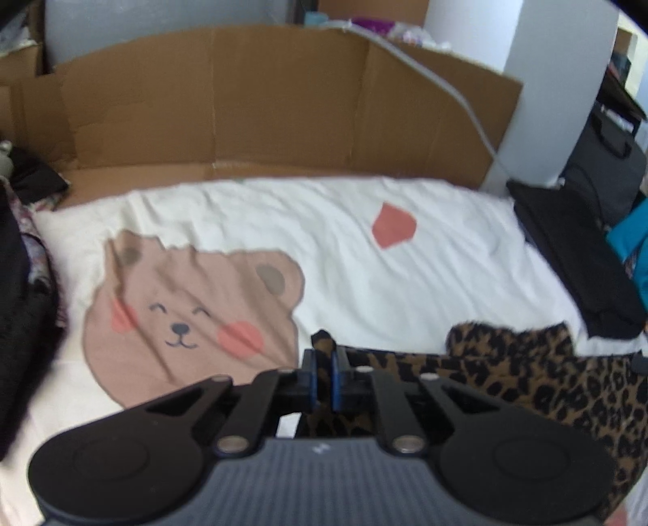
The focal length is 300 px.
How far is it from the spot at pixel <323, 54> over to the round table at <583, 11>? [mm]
The camera can't see the round table from here.
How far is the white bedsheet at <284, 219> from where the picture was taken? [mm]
About 315 mm.
